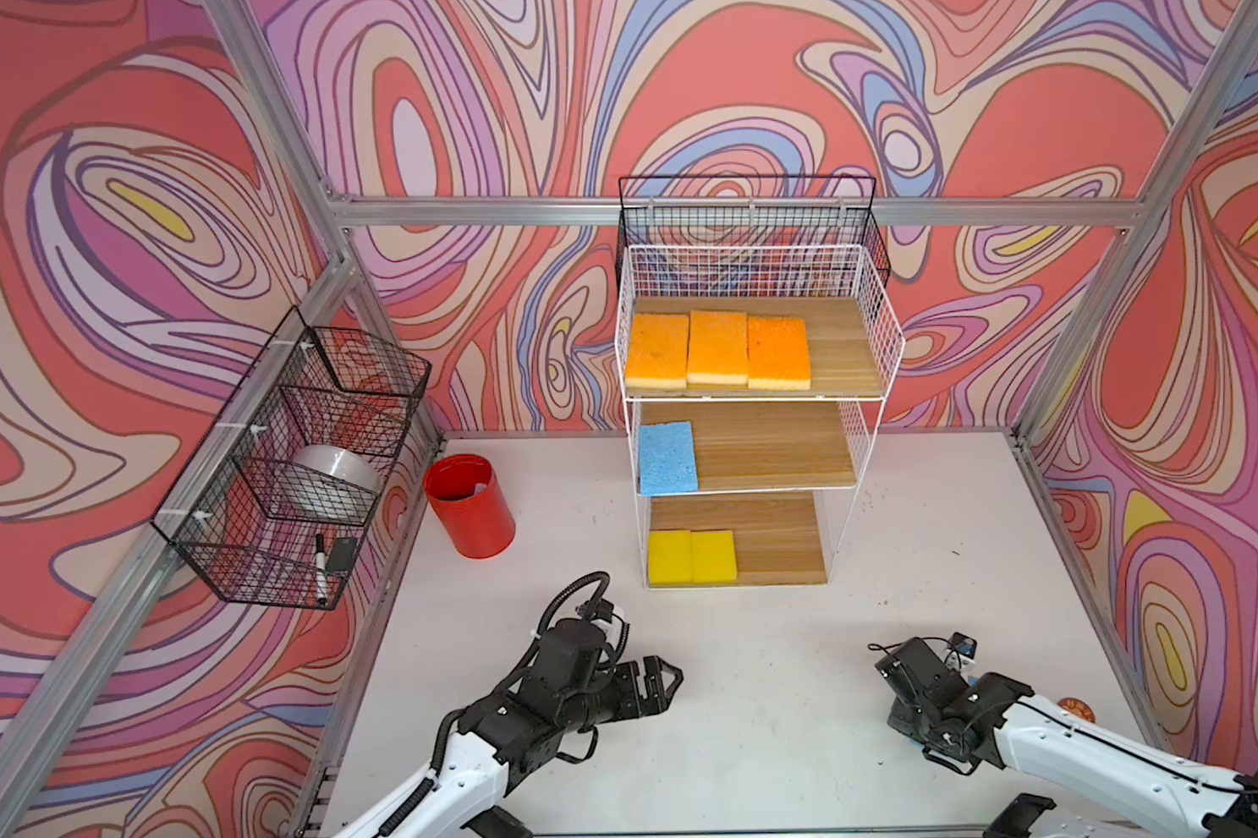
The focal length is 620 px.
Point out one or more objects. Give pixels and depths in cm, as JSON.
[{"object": "red plastic cup", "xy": [480, 523], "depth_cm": 103.2}]
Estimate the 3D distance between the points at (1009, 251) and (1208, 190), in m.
0.252
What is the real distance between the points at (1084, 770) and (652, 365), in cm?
56.2
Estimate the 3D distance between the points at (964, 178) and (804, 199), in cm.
23.7
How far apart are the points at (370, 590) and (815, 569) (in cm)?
74.5
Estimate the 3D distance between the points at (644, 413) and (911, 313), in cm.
53.0
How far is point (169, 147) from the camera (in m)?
0.665
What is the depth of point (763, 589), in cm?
101.6
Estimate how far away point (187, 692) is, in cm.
67.1
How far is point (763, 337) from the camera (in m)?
0.735
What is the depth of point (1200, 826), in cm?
44.2
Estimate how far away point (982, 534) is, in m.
1.103
